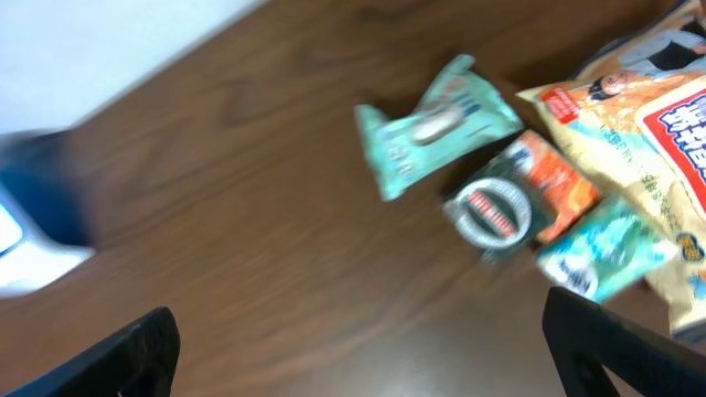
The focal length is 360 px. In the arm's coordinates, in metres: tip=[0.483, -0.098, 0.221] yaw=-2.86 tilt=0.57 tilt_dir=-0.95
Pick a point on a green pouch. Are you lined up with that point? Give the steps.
Green pouch: pixel (461, 117)
Going straight down, the gripper lands at: (405, 262)
Gap right in the picture ≈ 0.049 m
Gap up in the picture ≈ 0.118 m
Picture right, in the arm's axes = (cos(yaw), sin(yaw)) = (cos(-2.86), sin(-2.86)) = (-0.961, -0.278)
Picture up, in the arm's axes = (-sin(yaw), cos(yaw)) = (0.278, -0.961)
Move = gap right × picture right + gap up × picture up = 0.049 × (-0.961, -0.278) + 0.118 × (0.278, -0.961) = (-0.014, -0.127) m
New position = tip + move = (0.483, -0.098) + (-0.014, -0.127) = (0.469, -0.225) m
Length of the move = √((-0.014)² + (-0.127)²) = 0.128 m
Lined up (within 0.02 m)? 0.128 ≥ 0.02, so no
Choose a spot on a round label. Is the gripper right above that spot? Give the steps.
Round label: pixel (493, 221)
Going straight down, the gripper lands at: (405, 262)
Gap right in the picture ≈ 0.071 m
Gap up in the picture ≈ 0.036 m
Picture right, in the arm's axes = (cos(yaw), sin(yaw)) = (cos(-2.86), sin(-2.86)) = (-0.961, -0.278)
Picture up, in the arm's axes = (-sin(yaw), cos(yaw)) = (0.278, -0.961)
Move = gap right × picture right + gap up × picture up = 0.071 × (-0.961, -0.278) + 0.036 × (0.278, -0.961) = (-0.058, -0.054) m
New position = tip + move = (0.483, -0.098) + (-0.058, -0.054) = (0.425, -0.152) m
Length of the move = √((-0.058)² + (-0.054)²) = 0.079 m
Lined up (within 0.02 m)? 0.079 ≥ 0.02, so no
